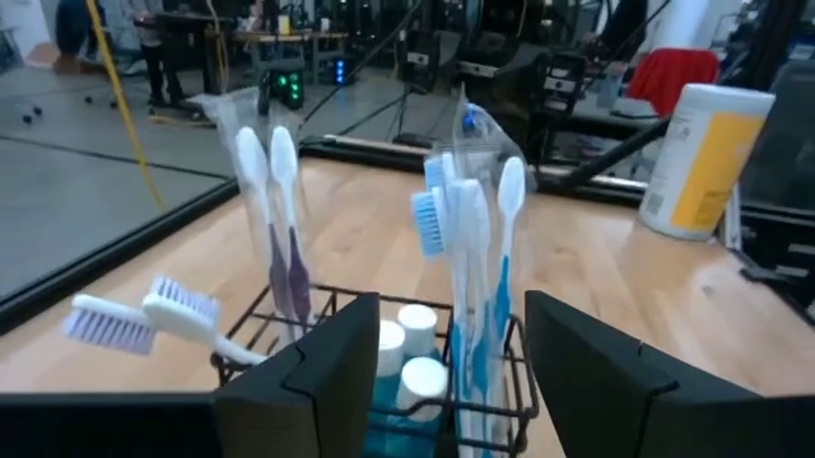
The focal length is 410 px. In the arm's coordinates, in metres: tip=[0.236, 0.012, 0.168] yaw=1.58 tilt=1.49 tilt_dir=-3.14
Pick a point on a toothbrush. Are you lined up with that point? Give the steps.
Toothbrush: pixel (284, 152)
Going straight down, the gripper lands: below the image
Offset right in the image ≈ -0.079 m
Offset up in the image ≈ 0.124 m
Image right, in the arm's axes = (cos(yaw), sin(yaw)) = (cos(1.58), sin(1.58)) = (-0.009, 1.000)
Image up, in the arm's axes = (-sin(yaw), cos(yaw)) = (-1.000, -0.009)
Move = offset right × image right + offset up × image up = -0.079 × (-0.009, 1.000) + 0.124 × (-1.000, -0.009) = (-0.123, -0.080) m
Target = tip + move = (0.236, 0.012) + (-0.123, -0.080) = (0.113, -0.068) m
Distance to move = √((-0.123)² + (-0.080)²) = 0.147 m
Lined up (within 0.02 m)? 0.147 ≥ 0.02, so no
